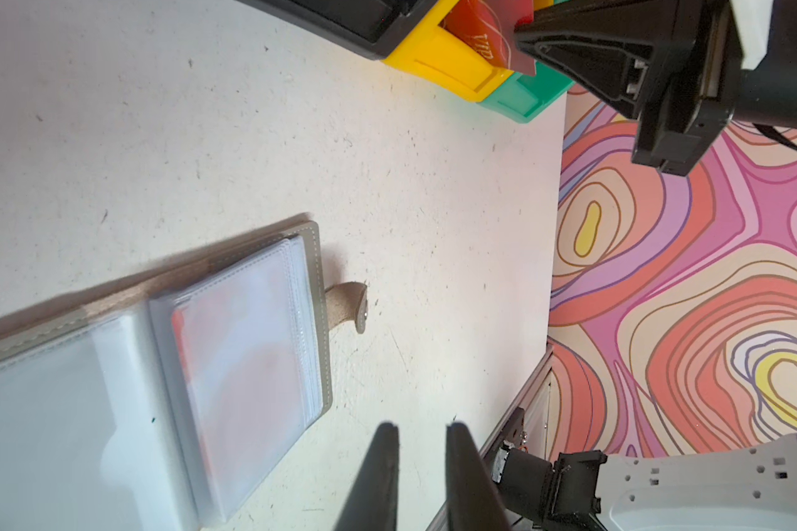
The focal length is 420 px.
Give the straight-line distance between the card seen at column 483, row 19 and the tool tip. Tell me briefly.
About 21.5 centimeters from the card seen at column 483, row 19.

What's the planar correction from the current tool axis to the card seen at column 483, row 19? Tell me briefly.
The gripper should go 3.8 centimeters right and 7.1 centimeters up.

